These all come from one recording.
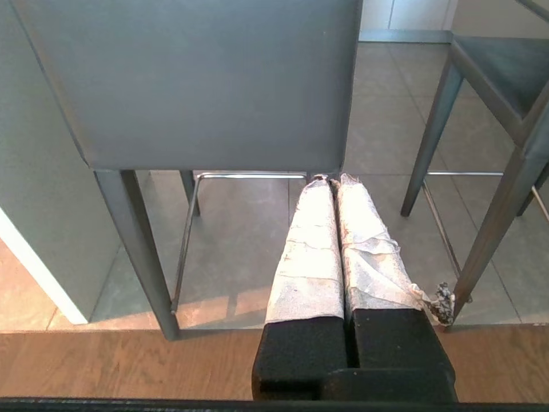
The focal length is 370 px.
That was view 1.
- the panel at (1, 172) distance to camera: 67 cm
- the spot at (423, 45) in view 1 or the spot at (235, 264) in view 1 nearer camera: The spot at (235, 264) in view 1
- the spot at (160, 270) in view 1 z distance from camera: 75 cm
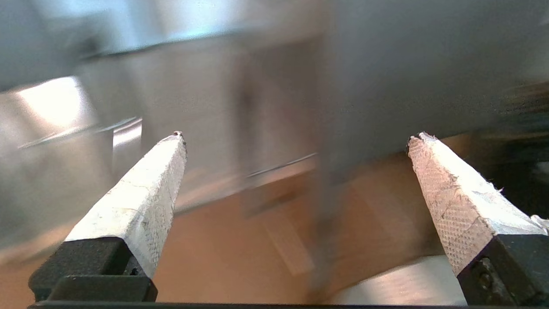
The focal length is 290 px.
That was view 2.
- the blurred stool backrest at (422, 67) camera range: 32 cm
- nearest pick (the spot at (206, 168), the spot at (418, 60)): The spot at (418, 60)
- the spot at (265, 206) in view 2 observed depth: 102 cm
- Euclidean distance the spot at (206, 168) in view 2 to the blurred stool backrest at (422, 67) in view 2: 97 cm
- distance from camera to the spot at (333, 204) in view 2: 42 cm
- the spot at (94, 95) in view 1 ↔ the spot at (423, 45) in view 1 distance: 218 cm
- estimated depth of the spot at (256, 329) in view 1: 92 cm
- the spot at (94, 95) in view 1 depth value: 46 cm
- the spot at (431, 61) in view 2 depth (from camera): 32 cm
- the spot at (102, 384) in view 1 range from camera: 84 cm
